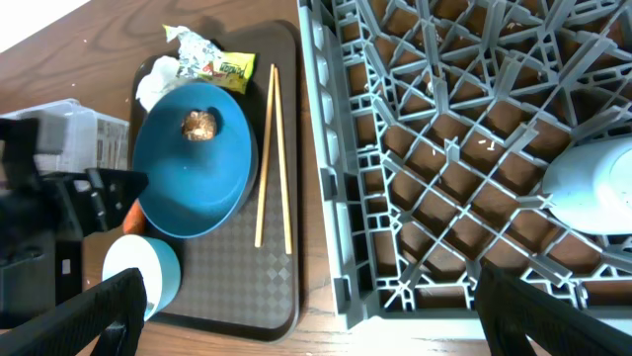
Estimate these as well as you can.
### How far left or right of the fingertips is the bowl @ <200, 172>? Reply in plain English.
6.4 inches left or so.

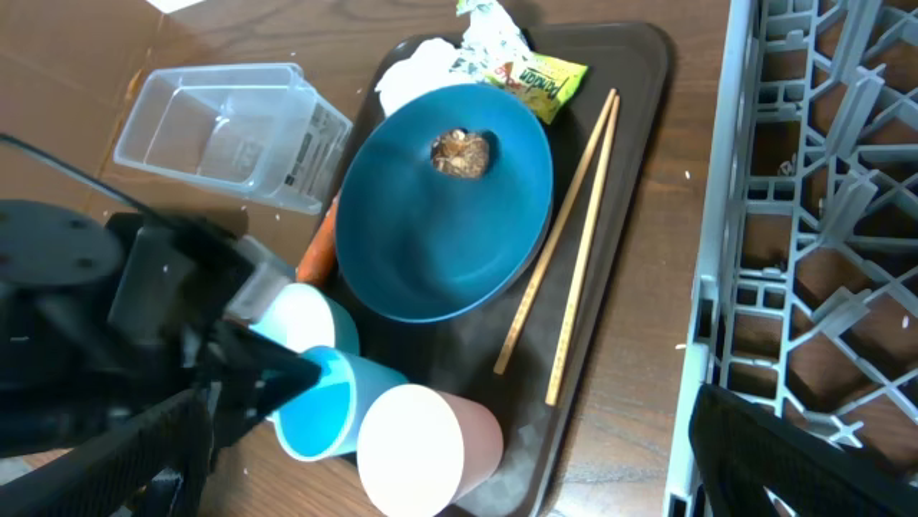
### How far left or right of the fingertips is the blue plate @ <438, 231>? Reply in plain English.
0.7 inches left or so.

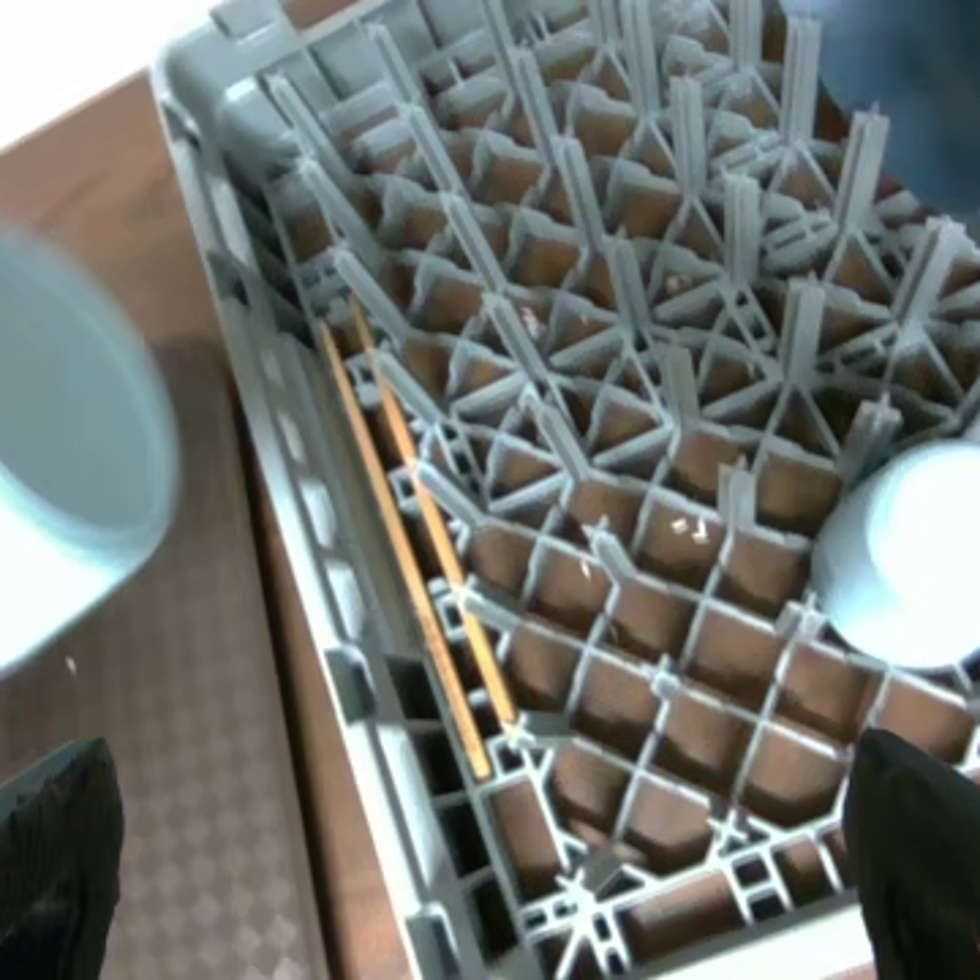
### How far left or right of the fingertips is the small cup @ <943, 540>? Reply in plain English.
5.5 inches right or so.

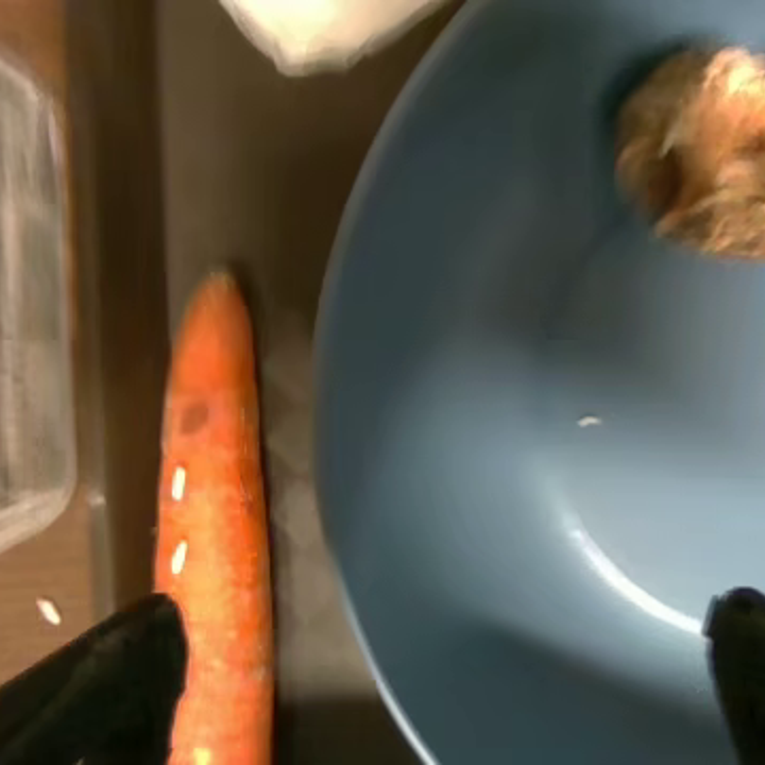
### How far left or right of the fingertips is the blue plate @ <640, 426>? Reply in plain English.
1.8 inches right or so.

